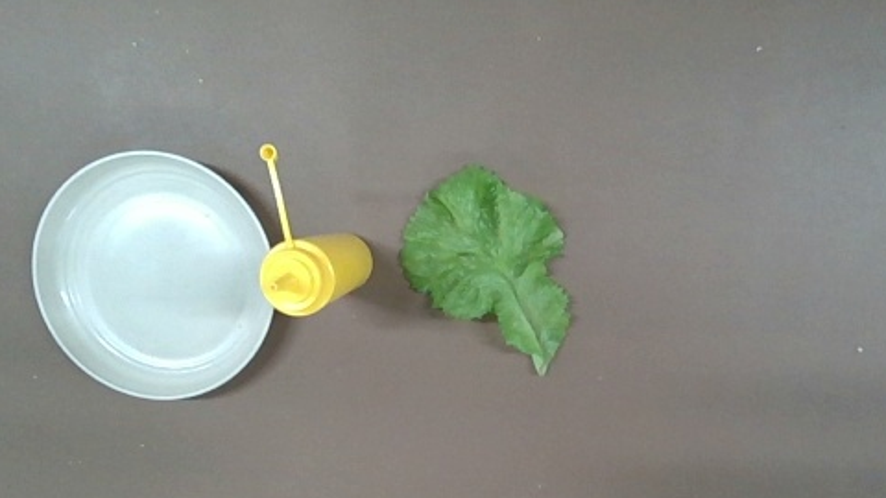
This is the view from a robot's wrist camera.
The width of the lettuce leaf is 14 cm.
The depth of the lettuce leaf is 56 cm.
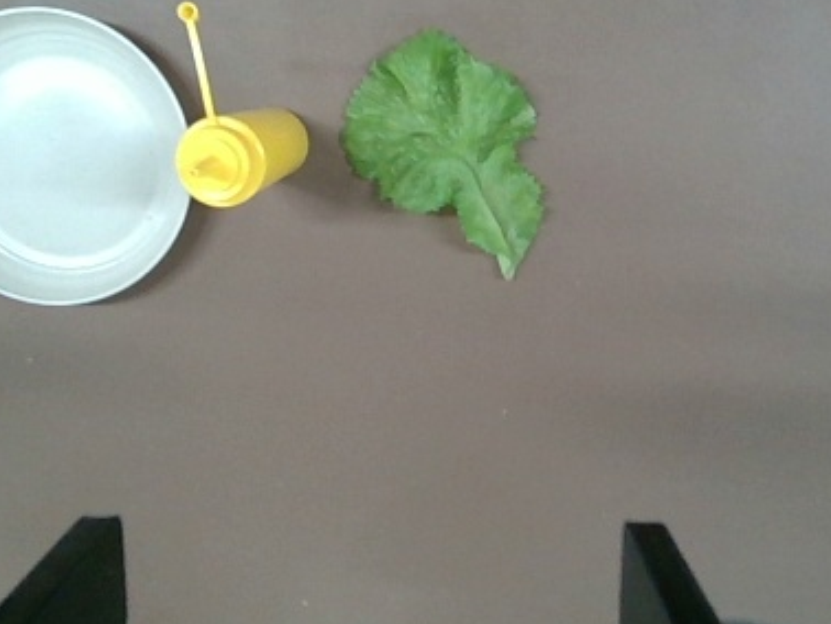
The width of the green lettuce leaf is 14 cm.
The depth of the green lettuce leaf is 56 cm.
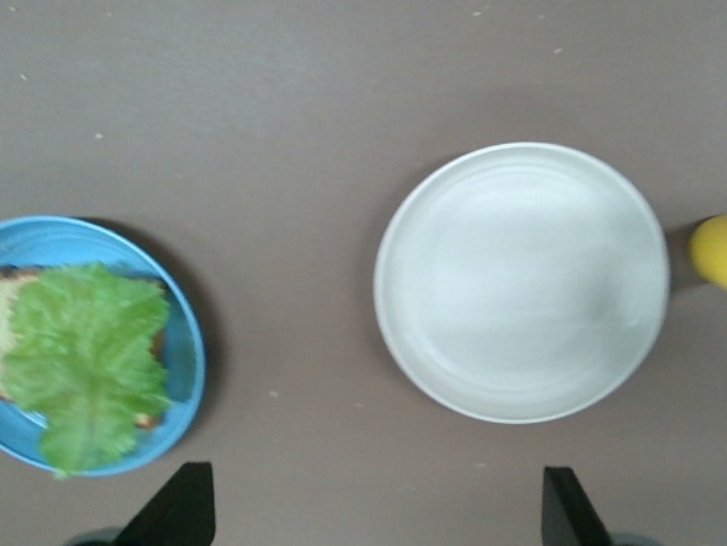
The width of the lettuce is 11 cm.
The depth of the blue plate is 40 cm.
